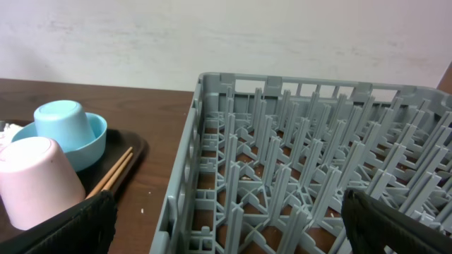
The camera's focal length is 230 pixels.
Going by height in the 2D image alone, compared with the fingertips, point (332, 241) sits lower.
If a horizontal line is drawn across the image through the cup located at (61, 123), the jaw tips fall below it.
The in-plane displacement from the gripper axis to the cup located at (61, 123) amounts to 8.3 in to the left and 1.8 in down.
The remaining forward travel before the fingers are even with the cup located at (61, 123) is 7.6 in.
